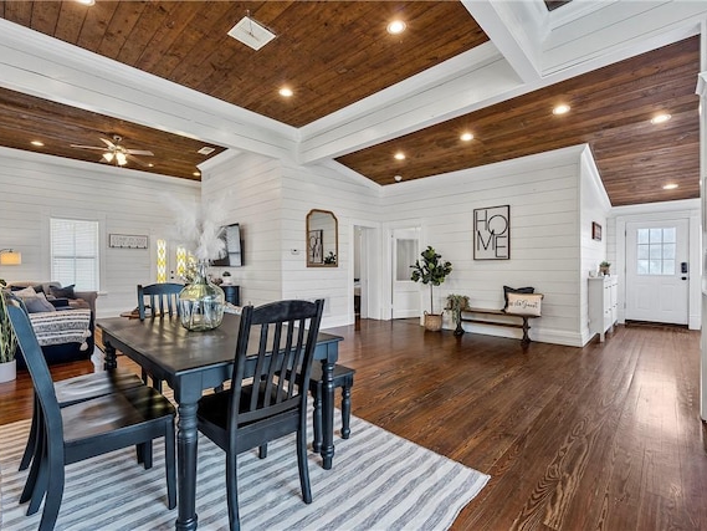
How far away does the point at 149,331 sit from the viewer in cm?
217

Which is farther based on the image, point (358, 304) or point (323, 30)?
point (358, 304)

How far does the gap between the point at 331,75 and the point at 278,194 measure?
233cm

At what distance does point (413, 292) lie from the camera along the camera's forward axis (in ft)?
25.7

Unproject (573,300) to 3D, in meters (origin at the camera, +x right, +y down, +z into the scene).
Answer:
(3.12, 0.50, 5.20)

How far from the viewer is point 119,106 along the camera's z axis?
3.77m

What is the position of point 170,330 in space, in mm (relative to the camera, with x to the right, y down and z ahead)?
(-1138, 402, 2209)

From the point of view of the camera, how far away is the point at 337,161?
631 cm

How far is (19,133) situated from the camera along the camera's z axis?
541cm

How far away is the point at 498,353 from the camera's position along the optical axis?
4748 mm

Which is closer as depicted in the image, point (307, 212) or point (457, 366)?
point (457, 366)

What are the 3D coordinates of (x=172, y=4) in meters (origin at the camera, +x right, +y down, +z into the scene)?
(-1.43, -2.06, 2.80)

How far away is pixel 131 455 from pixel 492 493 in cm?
208

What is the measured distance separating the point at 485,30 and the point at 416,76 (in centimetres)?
130

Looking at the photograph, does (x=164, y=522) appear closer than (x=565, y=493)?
Yes

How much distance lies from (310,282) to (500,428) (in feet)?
13.4

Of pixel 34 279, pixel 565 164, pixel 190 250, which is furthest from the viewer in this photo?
pixel 34 279

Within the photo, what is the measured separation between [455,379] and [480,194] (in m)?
3.62

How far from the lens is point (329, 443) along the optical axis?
2.03 metres

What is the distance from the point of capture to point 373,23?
3.02m

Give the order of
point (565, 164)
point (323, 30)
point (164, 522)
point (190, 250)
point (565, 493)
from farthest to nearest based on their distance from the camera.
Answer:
point (565, 164) > point (190, 250) > point (323, 30) > point (565, 493) > point (164, 522)

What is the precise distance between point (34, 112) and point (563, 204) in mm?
7354

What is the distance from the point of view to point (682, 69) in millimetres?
3259
